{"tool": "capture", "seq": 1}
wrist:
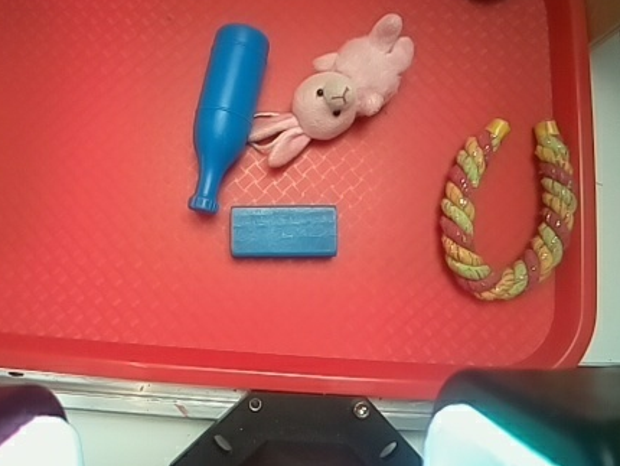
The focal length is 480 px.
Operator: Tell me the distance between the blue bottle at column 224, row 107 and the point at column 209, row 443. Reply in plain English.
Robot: The direct distance between the blue bottle at column 224, row 107 and the point at column 209, row 443 works out to 18.6 centimeters.
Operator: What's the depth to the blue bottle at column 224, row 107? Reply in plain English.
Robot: Seen from the camera, the blue bottle at column 224, row 107 lies at a depth of 25.9 centimeters.
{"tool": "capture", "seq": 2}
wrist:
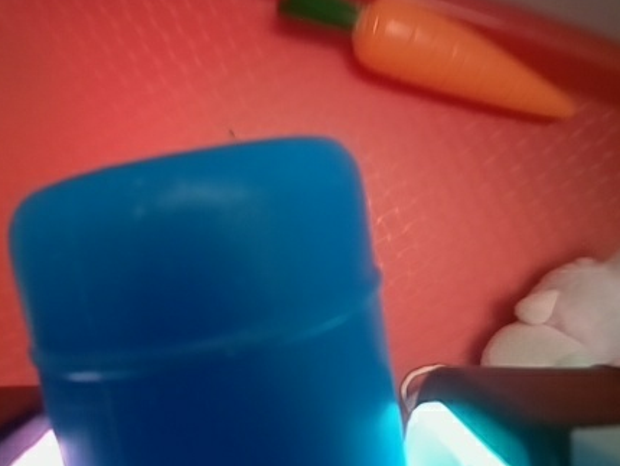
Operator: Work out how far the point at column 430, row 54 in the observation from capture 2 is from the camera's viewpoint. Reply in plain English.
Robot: From where the picture was taken, the point at column 430, row 54 in the observation from capture 2 is about 18.6 centimeters away.
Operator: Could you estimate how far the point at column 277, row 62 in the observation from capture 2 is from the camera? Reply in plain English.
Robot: The camera is separated from the point at column 277, row 62 in the observation from capture 2 by 19.8 centimeters.
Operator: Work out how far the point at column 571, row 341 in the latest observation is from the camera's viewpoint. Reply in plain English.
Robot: The point at column 571, row 341 in the latest observation has a depth from the camera of 18.1 centimeters.
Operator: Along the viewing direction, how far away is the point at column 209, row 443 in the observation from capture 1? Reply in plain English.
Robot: The estimated depth of the point at column 209, row 443 in the observation from capture 1 from the camera is 25.5 centimeters.
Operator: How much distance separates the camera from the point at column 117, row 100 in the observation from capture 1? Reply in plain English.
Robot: The range from the camera to the point at column 117, row 100 in the observation from capture 1 is 28.5 centimeters.
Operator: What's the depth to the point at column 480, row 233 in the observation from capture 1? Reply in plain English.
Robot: The point at column 480, row 233 in the observation from capture 1 has a depth from the camera of 30.2 centimeters.
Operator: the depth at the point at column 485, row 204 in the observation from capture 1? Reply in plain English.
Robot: Seen from the camera, the point at column 485, row 204 in the observation from capture 1 lies at a depth of 30.5 centimeters.
